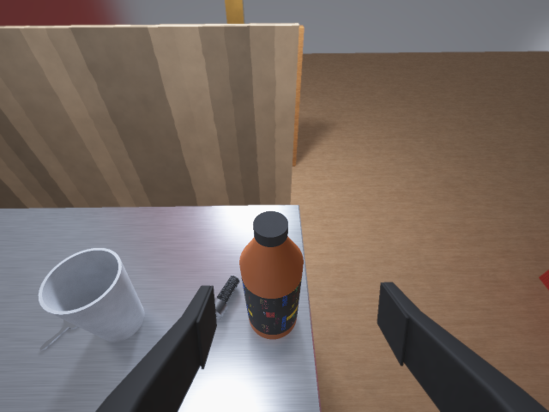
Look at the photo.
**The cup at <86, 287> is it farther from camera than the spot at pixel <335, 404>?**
No

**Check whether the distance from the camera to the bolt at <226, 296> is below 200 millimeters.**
No

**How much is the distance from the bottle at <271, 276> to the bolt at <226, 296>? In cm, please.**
About 13.9 centimeters, straight-line.

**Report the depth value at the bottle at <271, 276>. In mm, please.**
Approximately 238 millimeters.

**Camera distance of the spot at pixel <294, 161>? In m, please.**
About 2.063 meters.

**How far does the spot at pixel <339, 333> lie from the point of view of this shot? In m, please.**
The spot at pixel <339, 333> sits about 1.204 meters away.

